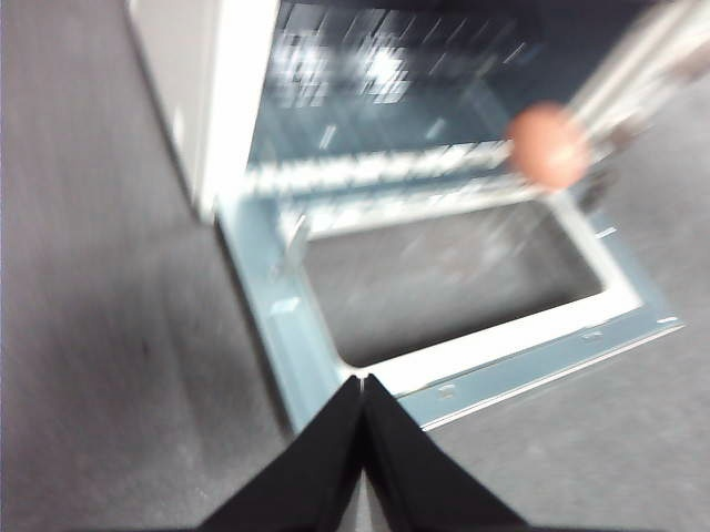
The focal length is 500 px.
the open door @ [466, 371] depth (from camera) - 29.0 cm.
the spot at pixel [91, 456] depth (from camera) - 24.4 cm.
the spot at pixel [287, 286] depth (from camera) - 32.3 cm.
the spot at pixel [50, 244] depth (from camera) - 29.2 cm.
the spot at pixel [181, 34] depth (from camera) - 25.0 cm.
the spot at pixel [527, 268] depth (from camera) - 40.9 cm.
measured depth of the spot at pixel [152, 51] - 32.4 cm.
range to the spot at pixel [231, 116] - 23.8 cm.
